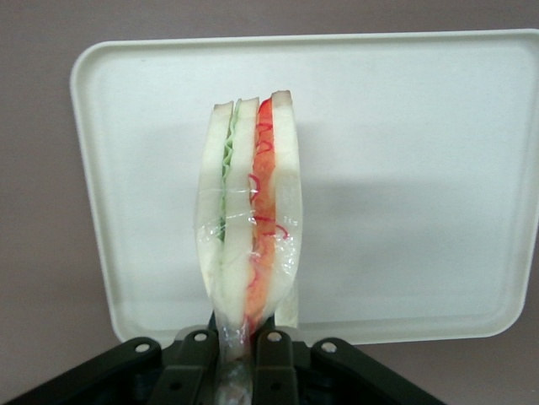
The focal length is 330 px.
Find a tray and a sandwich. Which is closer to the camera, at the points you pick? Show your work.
Tray: pixel (422, 170), depth ~ 27.8 cm
Sandwich: pixel (250, 228), depth ~ 14.7 cm
Comparison: 14.7 < 27.8
Closer: sandwich
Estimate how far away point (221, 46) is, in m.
0.25
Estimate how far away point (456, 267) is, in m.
0.30
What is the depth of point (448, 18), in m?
0.25
